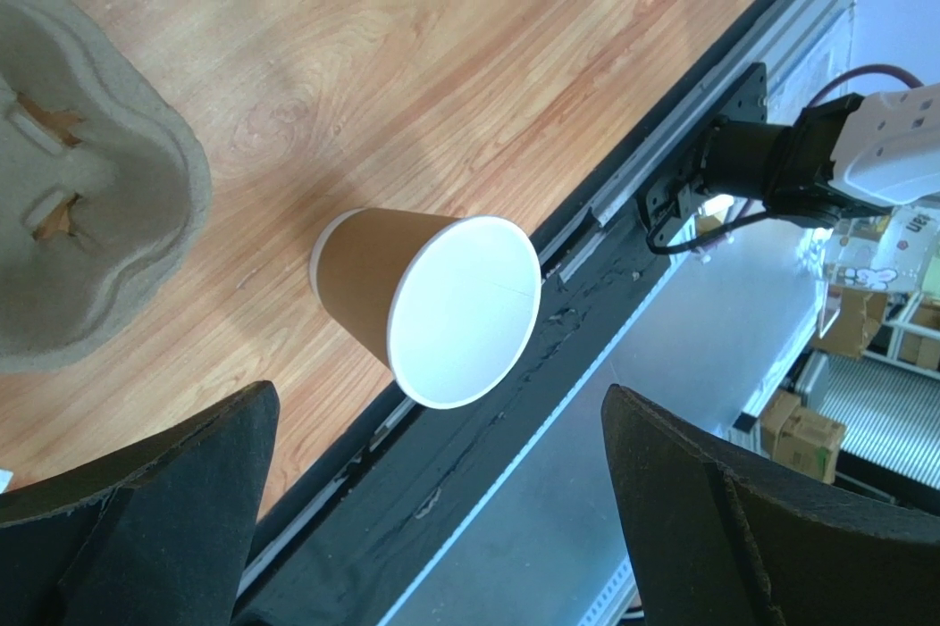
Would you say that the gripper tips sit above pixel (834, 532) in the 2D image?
yes

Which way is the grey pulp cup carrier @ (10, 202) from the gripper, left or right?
left

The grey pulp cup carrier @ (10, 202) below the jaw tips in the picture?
no

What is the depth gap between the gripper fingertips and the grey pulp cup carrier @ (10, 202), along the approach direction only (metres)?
0.08

